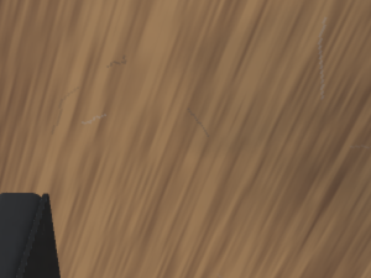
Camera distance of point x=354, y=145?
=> 159 mm
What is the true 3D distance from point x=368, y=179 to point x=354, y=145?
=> 10 mm
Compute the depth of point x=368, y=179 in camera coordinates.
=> 163 mm
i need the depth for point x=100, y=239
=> 178 mm
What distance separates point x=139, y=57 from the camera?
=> 150 mm
